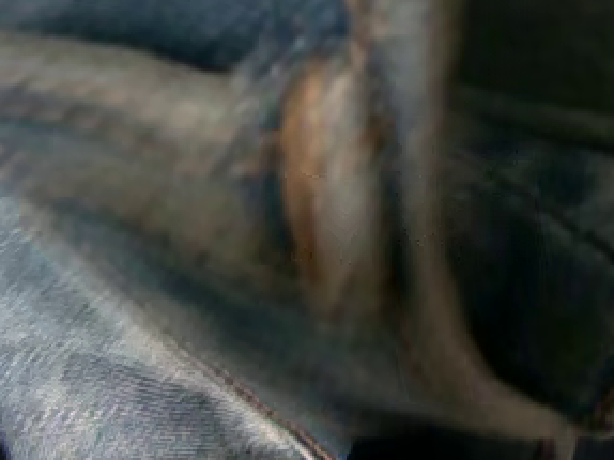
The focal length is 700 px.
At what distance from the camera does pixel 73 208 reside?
0.105 metres

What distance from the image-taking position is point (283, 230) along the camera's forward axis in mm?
91

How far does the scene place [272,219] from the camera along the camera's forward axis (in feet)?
0.301

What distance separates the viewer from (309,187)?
0.290ft

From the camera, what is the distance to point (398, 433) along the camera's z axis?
91 mm

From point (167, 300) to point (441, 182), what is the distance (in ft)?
0.144

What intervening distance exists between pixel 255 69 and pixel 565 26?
0.127 feet

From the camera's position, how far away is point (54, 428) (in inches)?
4.61

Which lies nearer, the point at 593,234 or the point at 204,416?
the point at 593,234

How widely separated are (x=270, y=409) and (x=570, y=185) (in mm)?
52

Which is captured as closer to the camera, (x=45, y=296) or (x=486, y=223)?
(x=486, y=223)

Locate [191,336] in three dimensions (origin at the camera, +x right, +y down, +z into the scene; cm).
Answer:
(-1.6, 1.6, 10.3)

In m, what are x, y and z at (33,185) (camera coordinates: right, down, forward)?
(-0.040, -0.007, 0.108)

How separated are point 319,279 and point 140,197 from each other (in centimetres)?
2.9

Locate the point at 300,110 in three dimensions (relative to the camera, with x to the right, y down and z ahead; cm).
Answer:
(-0.1, -1.5, 8.8)

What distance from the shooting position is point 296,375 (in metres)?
0.096

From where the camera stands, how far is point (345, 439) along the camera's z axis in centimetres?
9.6

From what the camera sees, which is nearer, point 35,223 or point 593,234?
point 593,234

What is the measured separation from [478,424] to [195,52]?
61 mm

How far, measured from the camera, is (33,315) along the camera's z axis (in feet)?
0.377

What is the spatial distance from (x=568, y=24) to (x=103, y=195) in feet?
0.219
